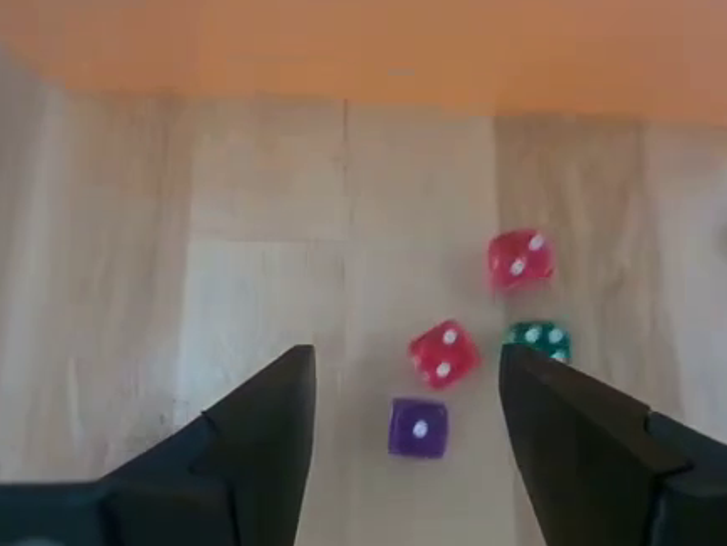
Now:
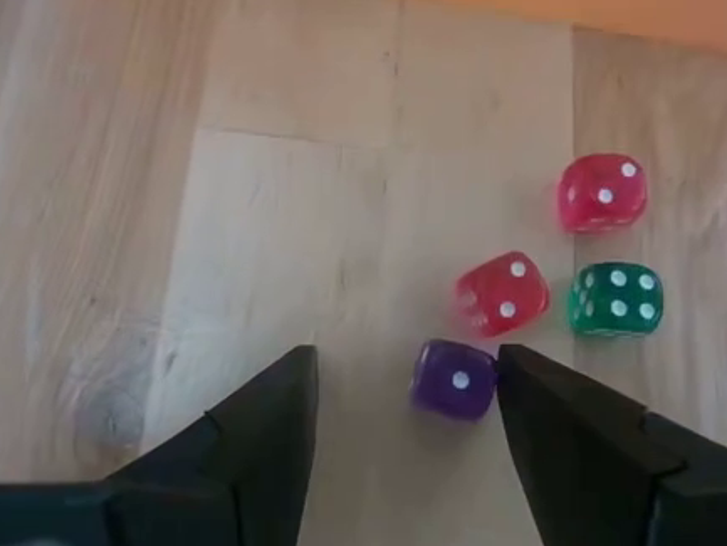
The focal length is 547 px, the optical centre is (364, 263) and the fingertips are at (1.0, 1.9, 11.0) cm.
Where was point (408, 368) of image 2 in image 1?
[379, 423]
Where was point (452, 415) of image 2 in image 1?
[419, 456]
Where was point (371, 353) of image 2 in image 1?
[347, 411]
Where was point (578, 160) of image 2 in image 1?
[498, 236]
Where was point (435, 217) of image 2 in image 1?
[386, 292]
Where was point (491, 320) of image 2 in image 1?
[432, 378]
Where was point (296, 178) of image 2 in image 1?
[272, 272]
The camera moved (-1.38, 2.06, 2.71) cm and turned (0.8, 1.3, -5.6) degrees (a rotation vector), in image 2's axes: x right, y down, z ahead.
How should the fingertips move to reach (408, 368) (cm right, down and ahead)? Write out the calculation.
Same point in image 1: (379, 423)
Lens distortion: small
Without the rotation = (379, 423) rotated by (-0.8, -1.3, 5.6) degrees = (351, 431)
Disparity in y = 431 - 368 = 63 px
Pixels from centre = 431 - 263 = 168 px
Depth = (focal length * move down - pixels from centre * move ahead) / disparity = (547 * 2.06 - 168 * 2.71) / 63 = (1126.82 - 455.28) / 63 = 671.54 / 63 = 10.7 cm
Right of the camera = (x - centre x) * depth / focal length = (408 - 364) * 10.7 / 547 = 0.9 cm
Down from the camera = (y - centre y) * depth / focal length = (368 - 263) * 10.7 / 547 = 2.1 cm
From the fingertips = (right, down, depth) - fingertips = (0.9, 2.1, 10.7) - (1.0, 1.9, 11.0) = (-0.1, 0.2, -0.3) cm
Would closing now pinch that exact spot? yes
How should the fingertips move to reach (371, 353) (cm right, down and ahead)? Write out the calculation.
Same point in image 1: (347, 411)
Lens distortion: small
Without the rotation = (347, 411) rotated by (-0.8, -1.3, 5.6) degrees = (320, 416)
Disparity in y = 416 - 353 = 63 px
Pixels from centre = 416 - 263 = 153 px
Depth = (focal length * move down - pixels from centre * move ahead) / disparity = (547 * 2.06 - 153 * 2.71) / 63 = (1126.82 - 414.63) / 63 = 712.19 / 63 = 11.3 cm
Right of the camera = (x - centre x) * depth / focal length = (371 - 364) * 11.3 / 547 = 0.1 cm
Down from the camera = (y - centre y) * depth / focal length = (353 - 263) * 11.3 / 547 = 1.9 cm
From the fingertips = (right, down, depth) - fingertips = (0.1, 1.9, 11.3) - (1.0, 1.9, 11.0) = (-0.9, 0.0, 0.3) cm
Would closing now pinch that exact spot? yes
